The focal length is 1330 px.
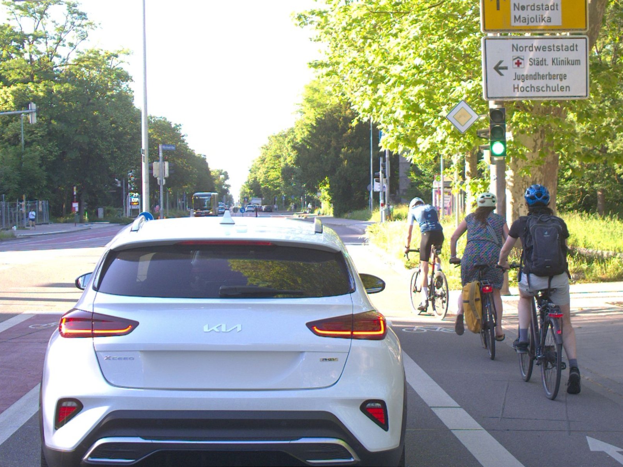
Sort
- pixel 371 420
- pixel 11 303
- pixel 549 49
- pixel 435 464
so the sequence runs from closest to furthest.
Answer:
1. pixel 371 420
2. pixel 435 464
3. pixel 11 303
4. pixel 549 49

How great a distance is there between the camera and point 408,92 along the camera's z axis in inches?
933

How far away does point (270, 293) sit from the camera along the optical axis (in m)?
6.15

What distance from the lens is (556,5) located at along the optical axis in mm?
22236

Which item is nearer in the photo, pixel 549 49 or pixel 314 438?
pixel 314 438

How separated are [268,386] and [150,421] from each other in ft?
1.82

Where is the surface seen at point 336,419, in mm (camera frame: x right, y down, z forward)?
(114, 846, 6100)

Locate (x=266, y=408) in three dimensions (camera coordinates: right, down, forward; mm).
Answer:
(-202, 780, 5984)

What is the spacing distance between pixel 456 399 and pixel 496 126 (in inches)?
656

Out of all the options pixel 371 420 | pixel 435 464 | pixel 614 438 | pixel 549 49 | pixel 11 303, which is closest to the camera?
pixel 371 420

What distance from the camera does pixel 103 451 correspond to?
6.11 m

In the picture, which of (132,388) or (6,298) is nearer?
(132,388)

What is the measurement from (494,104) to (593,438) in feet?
50.1

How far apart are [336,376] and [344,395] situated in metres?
0.09

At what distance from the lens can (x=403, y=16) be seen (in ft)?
90.8

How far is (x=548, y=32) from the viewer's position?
22220 millimetres

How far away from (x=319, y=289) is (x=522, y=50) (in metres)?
16.5

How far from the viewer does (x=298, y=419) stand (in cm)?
607

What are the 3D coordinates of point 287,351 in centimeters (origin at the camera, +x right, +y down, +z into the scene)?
(-11, 53, 604)

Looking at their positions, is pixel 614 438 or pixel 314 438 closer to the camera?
pixel 314 438

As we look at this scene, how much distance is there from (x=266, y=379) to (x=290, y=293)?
412mm

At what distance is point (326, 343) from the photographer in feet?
20.2

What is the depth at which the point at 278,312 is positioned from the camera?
20.0ft
